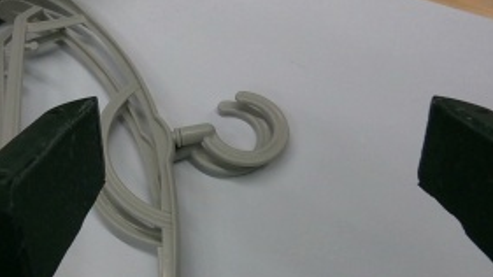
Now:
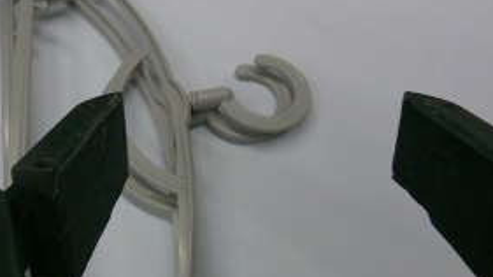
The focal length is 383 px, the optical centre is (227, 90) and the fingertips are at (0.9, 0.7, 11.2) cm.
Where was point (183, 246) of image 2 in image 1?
out of view
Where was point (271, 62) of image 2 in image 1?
[251, 98]
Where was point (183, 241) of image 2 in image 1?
[167, 273]
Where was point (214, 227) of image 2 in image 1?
[198, 259]
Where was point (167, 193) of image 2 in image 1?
[152, 227]
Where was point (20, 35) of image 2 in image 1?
[10, 75]
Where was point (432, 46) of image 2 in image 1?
[404, 81]
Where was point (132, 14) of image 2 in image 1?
[119, 53]
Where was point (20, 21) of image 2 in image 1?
[11, 61]
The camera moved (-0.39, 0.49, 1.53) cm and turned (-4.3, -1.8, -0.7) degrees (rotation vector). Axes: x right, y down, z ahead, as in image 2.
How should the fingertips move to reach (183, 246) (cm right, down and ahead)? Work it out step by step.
In image 1: out of view, so can't triangulate
Depth ≈ 19.5 cm
Right of the camera = (x − centre x) × depth ÷ focal length = (183 − 227) × 19.5 ÷ 383 = -2.2 cm
Down from the camera = (y − centre y) × depth ÷ focal length = (246 − 90) × 19.5 ÷ 383 = 7.9 cm
From the fingertips = (right, down, depth) − fingertips = (-2.2, 7.9, 19.5) − (0.9, 0.7, 11.2) = (-3.1, 7.2, 8.3) cm
Between the fingers? no
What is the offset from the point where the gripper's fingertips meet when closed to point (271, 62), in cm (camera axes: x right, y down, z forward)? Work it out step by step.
In image 1: (251, 98)
Lens distortion: small
Corrected for the turn = (251, 98) rotated by (4.3, 1.8, 0.7) degrees = (263, 70)
Shift in x = 263 − 271 = -8 px, too small to triangulate
Depth ≈ 27.4 cm
Right of the camera = (x − centre x) × depth ÷ focal length = (271 − 227) × 27.4 ÷ 383 = 3.1 cm
Down from the camera = (y − centre y) × depth ÷ focal length = (62 − 90) × 27.4 ÷ 383 = -2.0 cm
From the fingertips = (right, down, depth) − fingertips = (3.1, -2.0, 27.4) − (0.9, 0.7, 11.2) = (2.2, -2.7, 16.2) cm
Between the fingers? no
